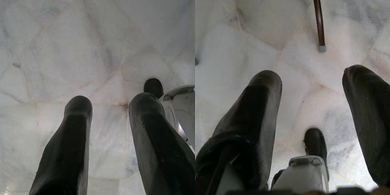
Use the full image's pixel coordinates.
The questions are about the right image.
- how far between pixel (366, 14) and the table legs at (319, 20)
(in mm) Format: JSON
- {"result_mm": 206}
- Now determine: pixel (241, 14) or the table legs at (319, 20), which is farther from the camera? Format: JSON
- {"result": "pixel (241, 14)"}
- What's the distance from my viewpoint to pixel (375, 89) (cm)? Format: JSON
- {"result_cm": 7.1}
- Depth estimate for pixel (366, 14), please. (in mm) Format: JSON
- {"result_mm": 636}
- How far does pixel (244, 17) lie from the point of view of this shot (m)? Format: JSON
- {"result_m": 0.692}
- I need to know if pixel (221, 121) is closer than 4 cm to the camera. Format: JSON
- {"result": false}
